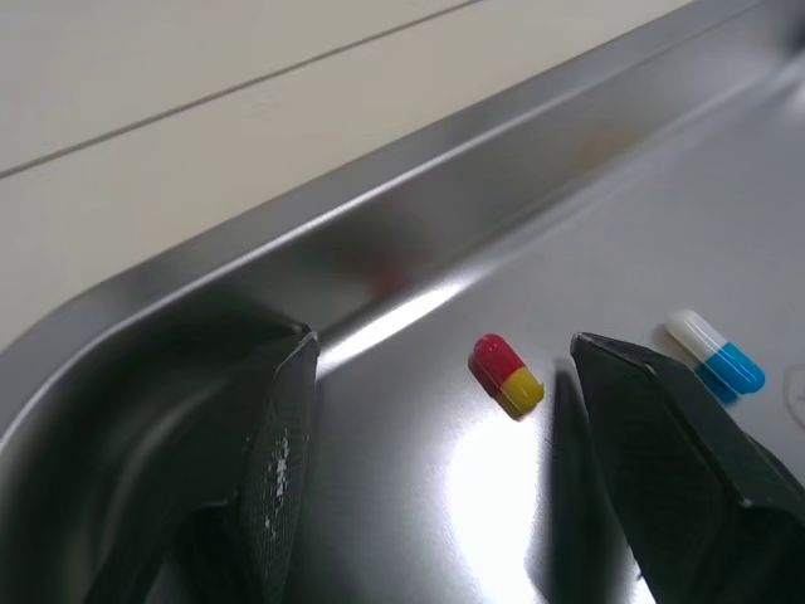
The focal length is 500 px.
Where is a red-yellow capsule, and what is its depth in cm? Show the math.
Position in the image: (506, 375)
Opposite edges: (477, 342), (531, 410)
Span in pixels = √((531 − 477)² + (410 − 342)²) = 87 px
Actual span ≈ 1.9 cm
Depth = focal length × actual span / span in pixels = 500 × 1.9 / 87 = 10.9 cm
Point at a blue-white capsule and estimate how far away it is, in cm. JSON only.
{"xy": [716, 354], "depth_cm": 11.2}
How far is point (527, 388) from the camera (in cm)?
10.7
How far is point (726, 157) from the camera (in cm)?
15.8
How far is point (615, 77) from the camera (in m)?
0.140
